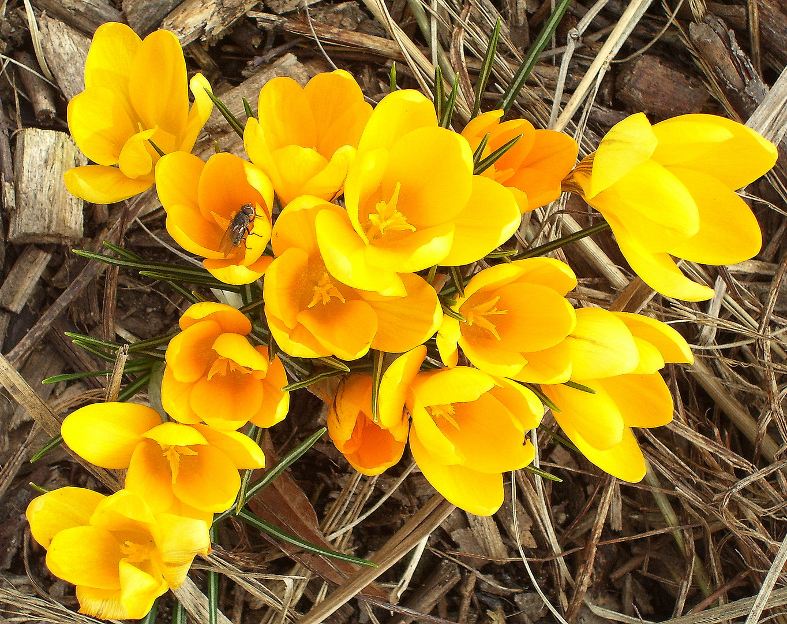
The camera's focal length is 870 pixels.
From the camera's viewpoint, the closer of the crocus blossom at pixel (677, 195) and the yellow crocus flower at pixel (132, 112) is the crocus blossom.
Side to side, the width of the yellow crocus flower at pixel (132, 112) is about 2.9 cm.
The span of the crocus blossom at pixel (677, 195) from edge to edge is 4.0 cm.
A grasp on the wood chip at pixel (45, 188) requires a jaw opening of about 1.8 cm.
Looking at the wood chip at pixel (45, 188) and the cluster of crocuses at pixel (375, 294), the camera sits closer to the cluster of crocuses.
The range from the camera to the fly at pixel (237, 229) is 17.8 cm.
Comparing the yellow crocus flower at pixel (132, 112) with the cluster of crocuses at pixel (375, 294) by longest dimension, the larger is the cluster of crocuses.
